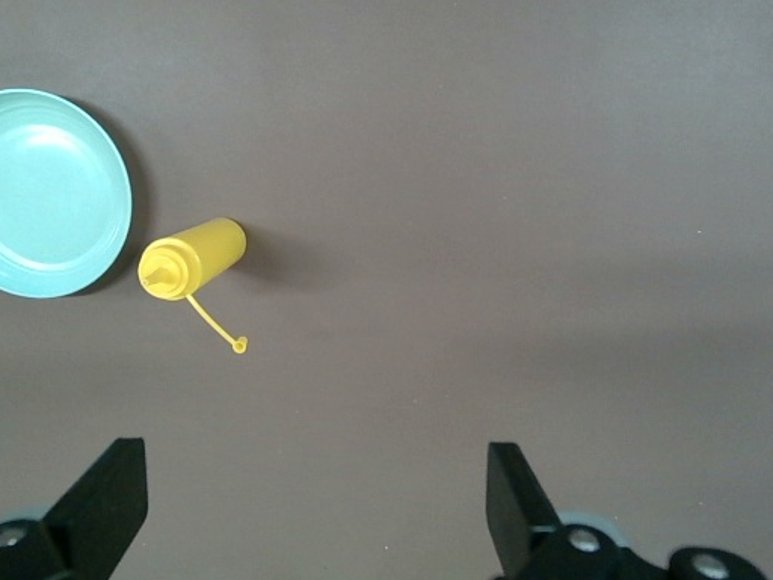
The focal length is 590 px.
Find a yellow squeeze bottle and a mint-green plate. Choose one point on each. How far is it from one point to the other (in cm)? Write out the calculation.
Yellow squeeze bottle: at (194, 256), depth ≈ 43.6 cm
Mint-green plate: at (29, 192), depth ≈ 57.0 cm
Gap in the image plane ≈ 20.9 cm
Depth gap = 57.0 - 43.6 = 13.4 cm
Distance = √(gap in the image plane² + depth gap²) = √(20.9² + 13.4²) = 24.8 cm
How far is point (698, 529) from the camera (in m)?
0.596
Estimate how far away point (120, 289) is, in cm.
58.9
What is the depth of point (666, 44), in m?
0.517
